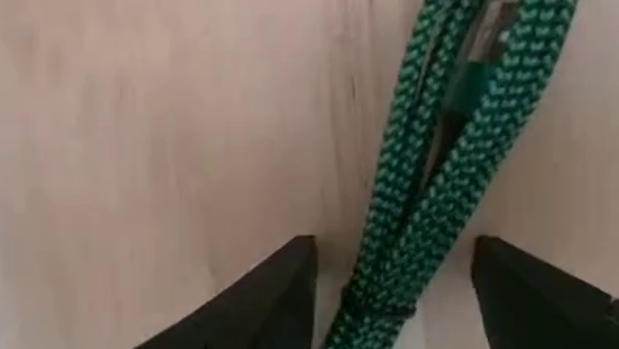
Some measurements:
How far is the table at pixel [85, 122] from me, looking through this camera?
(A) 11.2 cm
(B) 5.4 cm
(A) 11.2 cm
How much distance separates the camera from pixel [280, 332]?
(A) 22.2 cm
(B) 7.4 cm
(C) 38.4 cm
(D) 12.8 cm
(B) 7.4 cm
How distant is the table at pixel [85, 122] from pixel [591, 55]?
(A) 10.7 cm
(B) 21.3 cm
(A) 10.7 cm
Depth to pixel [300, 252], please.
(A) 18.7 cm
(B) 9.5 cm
(B) 9.5 cm
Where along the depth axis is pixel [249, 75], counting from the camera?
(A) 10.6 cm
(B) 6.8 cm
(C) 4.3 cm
(A) 10.6 cm
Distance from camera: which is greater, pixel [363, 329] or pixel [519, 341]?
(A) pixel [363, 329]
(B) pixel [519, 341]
(A) pixel [363, 329]
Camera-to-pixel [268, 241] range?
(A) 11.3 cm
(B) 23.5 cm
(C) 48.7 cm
(A) 11.3 cm
